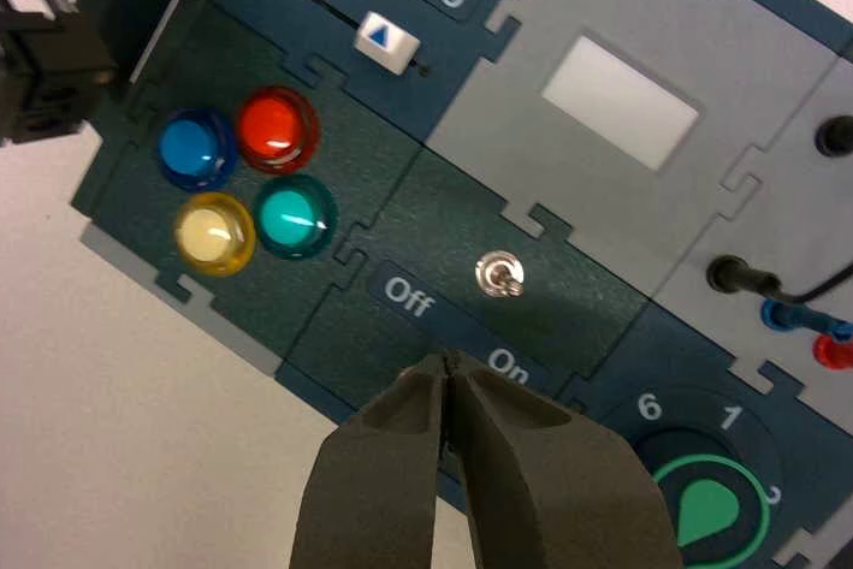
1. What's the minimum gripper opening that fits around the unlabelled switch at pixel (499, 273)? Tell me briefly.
1.8 centimeters
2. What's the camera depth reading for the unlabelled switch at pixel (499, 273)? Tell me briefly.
19.2 centimeters, roughly.
